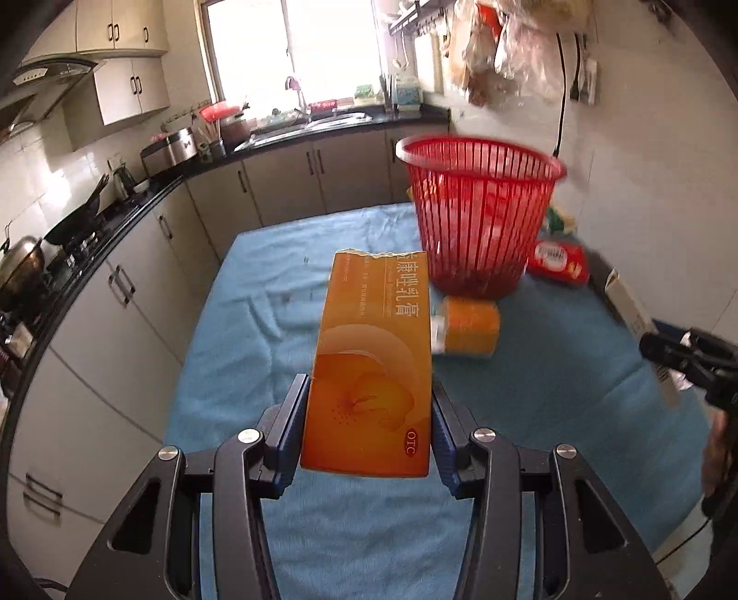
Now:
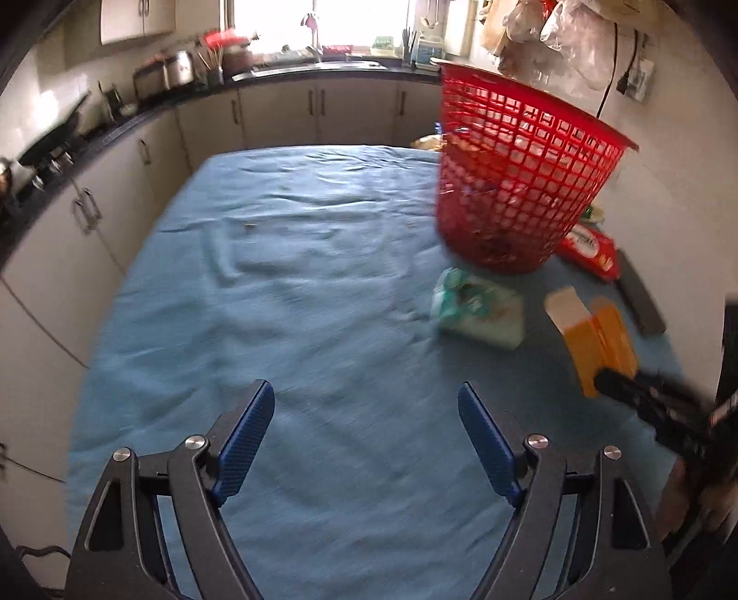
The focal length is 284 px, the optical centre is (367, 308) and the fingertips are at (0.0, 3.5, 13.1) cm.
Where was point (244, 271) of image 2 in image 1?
[288, 330]
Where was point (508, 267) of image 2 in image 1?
[485, 295]
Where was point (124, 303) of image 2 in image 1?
[196, 362]
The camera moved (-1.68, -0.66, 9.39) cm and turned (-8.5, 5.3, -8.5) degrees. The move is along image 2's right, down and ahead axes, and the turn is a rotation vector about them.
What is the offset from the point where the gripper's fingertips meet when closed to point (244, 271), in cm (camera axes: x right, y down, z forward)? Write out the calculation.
In image 1: (288, 330)
Lens distortion: too large to triangulate
Depth ≈ 24.4 cm
Right of the camera ≈ -11.3 cm
Down from the camera ≈ -3.4 cm
Offset = (right, down, depth) − fingertips = (-11.3, -3.4, 24.4) − (0.0, 3.5, 13.1) = (-11.3, -6.9, 11.3) cm
Between the fingers? no
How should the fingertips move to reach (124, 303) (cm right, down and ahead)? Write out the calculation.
In image 1: (196, 362)
Lens distortion: too large to triangulate
Depth ≈ 20.8 cm
Right of the camera ≈ -24.5 cm
Down from the camera ≈ -0.4 cm
Offset = (right, down, depth) − fingertips = (-24.5, -0.4, 20.8) − (0.0, 3.5, 13.1) = (-24.5, -3.9, 7.7) cm
Between the fingers? no
